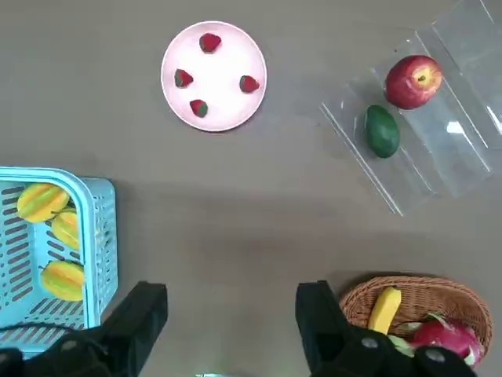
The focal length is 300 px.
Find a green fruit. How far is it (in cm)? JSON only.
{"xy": [382, 131], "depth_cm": 53.3}
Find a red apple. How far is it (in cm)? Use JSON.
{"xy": [413, 80], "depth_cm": 44.3}
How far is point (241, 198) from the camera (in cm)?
63.1
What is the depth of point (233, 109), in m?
0.59
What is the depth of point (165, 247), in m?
0.65
